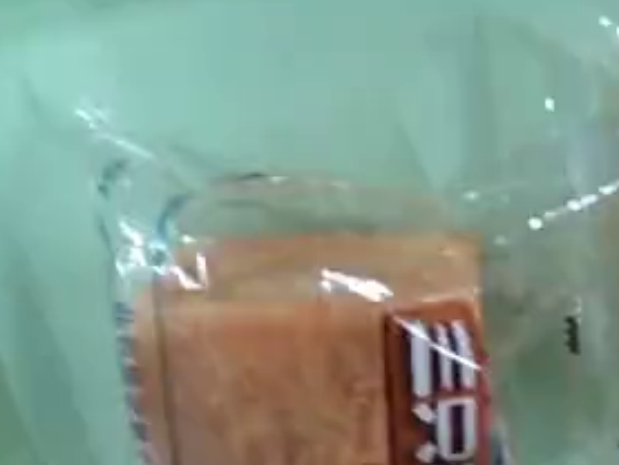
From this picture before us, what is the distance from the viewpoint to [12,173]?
20.8 centimetres

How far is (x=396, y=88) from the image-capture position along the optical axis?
0.641 feet

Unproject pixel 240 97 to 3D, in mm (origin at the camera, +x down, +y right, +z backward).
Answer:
(-31, -16, -199)

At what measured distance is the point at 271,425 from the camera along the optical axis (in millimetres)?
163

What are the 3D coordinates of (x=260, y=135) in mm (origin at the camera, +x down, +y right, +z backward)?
(-23, -11, -201)

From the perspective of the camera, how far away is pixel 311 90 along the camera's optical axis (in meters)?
0.197

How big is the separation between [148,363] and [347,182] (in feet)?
0.210

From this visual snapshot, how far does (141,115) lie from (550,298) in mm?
106

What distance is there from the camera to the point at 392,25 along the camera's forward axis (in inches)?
7.54

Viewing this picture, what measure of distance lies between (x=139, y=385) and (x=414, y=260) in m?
0.058

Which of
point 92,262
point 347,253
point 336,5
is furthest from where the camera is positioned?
point 92,262

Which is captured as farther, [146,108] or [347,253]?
[146,108]

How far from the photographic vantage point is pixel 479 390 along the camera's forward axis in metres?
0.153

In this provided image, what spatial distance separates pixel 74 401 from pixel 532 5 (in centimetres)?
14.7

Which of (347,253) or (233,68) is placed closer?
(347,253)

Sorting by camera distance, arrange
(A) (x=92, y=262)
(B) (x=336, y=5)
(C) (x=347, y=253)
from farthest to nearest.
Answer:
(A) (x=92, y=262) > (B) (x=336, y=5) > (C) (x=347, y=253)

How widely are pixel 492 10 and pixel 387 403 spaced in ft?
0.297

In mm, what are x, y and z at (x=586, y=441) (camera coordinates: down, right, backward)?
(53, 70, -216)

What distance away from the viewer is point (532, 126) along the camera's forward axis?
0.641 ft

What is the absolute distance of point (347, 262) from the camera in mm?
163

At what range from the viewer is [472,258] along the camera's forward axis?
16.7cm

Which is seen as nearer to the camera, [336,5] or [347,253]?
[347,253]
